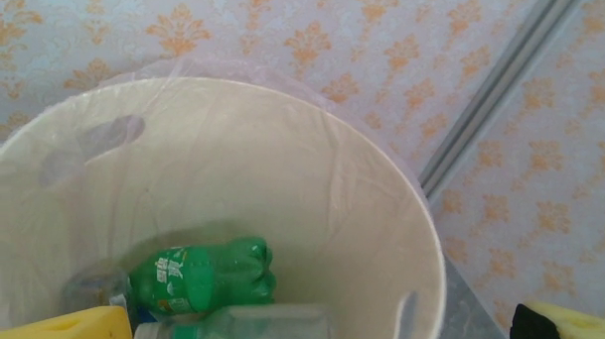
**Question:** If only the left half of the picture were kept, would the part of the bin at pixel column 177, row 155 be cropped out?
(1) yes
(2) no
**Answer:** (2) no

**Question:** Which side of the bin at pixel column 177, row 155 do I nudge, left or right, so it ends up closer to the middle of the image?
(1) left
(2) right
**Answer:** (1) left

